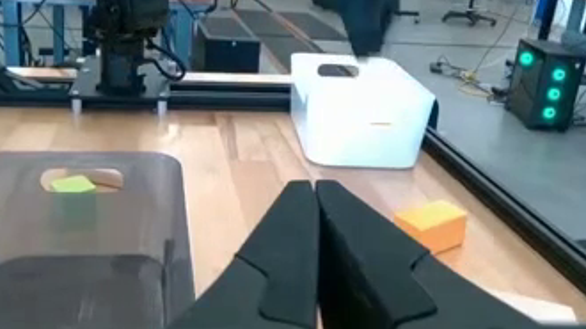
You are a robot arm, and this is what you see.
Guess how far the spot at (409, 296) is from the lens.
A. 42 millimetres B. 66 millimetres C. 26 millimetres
B
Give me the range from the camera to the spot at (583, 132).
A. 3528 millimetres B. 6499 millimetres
A
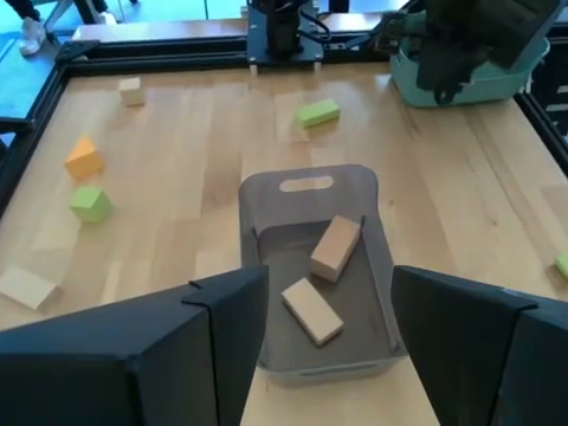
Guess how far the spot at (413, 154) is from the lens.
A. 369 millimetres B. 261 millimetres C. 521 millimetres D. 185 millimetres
C
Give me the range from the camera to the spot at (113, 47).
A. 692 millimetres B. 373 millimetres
A
